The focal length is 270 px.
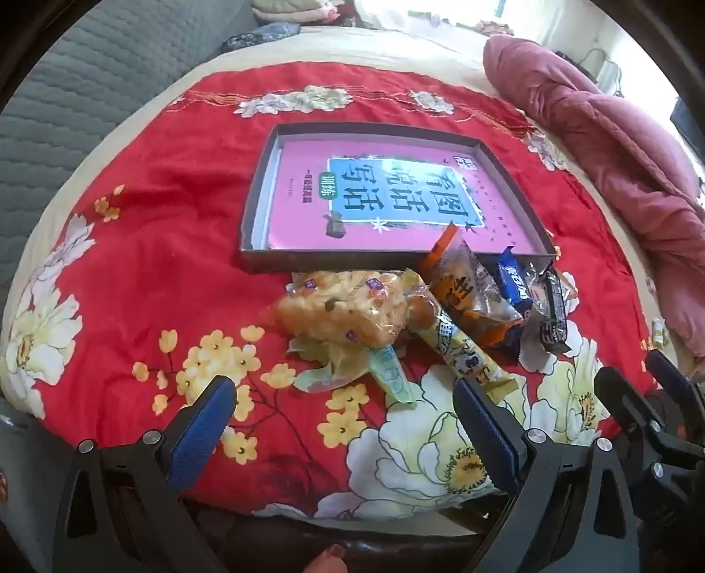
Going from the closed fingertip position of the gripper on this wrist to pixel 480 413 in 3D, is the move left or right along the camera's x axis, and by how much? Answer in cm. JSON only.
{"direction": "right", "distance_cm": 4.9}

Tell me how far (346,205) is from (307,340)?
148 millimetres

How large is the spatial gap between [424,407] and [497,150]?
0.433 m

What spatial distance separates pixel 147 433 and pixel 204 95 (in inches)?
24.79

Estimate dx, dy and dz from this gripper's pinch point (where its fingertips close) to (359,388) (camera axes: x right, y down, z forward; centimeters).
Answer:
(0.9, 2.5, 5.3)

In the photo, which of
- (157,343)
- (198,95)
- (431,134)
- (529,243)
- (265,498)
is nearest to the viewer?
(265,498)

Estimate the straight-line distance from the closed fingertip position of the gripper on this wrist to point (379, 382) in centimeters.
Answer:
5.4

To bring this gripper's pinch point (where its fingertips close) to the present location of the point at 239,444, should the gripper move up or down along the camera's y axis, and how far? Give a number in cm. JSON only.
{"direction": "down", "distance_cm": 5.7}

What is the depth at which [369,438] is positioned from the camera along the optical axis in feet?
0.524

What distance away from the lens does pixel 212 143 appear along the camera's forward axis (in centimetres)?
30.4

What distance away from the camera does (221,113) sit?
0.359 meters

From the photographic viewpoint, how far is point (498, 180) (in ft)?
1.003

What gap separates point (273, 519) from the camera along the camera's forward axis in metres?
0.153

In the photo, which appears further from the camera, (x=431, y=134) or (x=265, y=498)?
(x=431, y=134)

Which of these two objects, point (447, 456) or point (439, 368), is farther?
point (439, 368)

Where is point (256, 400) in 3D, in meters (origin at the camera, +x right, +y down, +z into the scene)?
(-0.060, 0.065, 0.166)

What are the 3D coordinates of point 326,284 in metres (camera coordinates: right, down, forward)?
(-0.014, -0.012, 0.183)

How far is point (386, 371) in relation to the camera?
17.7 centimetres

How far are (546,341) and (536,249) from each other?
0.406 feet

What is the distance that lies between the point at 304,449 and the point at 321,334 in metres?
0.076

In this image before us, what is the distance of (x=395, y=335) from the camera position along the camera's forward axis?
0.496 ft

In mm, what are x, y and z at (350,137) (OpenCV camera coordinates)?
(5, -227, 326)

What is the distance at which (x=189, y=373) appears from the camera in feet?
0.543

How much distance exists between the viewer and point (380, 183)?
287 mm

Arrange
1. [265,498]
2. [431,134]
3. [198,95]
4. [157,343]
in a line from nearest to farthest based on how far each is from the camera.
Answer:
1. [265,498]
2. [157,343]
3. [431,134]
4. [198,95]

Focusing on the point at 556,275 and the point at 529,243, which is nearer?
the point at 556,275

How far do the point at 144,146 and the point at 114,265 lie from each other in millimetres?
262
